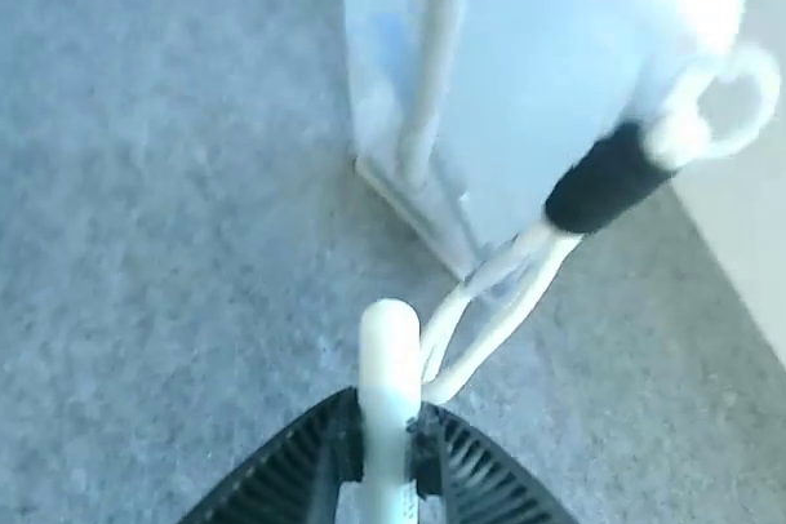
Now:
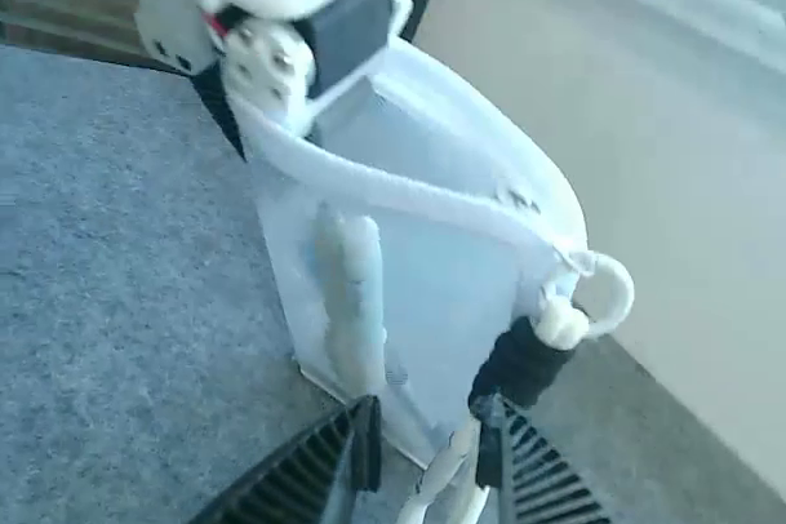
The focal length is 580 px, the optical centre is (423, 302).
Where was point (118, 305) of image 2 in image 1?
[178, 56]
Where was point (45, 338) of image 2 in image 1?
[104, 78]
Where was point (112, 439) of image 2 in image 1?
[168, 196]
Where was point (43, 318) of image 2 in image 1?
[102, 55]
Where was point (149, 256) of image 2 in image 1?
[212, 6]
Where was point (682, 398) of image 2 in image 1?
[728, 271]
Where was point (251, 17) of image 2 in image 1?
out of view
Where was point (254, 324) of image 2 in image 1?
[316, 104]
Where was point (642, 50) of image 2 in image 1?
out of view
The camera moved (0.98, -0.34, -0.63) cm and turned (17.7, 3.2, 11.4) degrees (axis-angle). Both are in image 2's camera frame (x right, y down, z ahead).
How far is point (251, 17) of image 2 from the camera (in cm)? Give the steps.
Same point in image 1: out of view, so can't triangulate
Depth by eye ≈ 13.0 cm
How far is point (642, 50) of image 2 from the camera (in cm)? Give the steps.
Same point in image 1: out of view, so can't triangulate
Depth by eye ≈ 47.8 cm
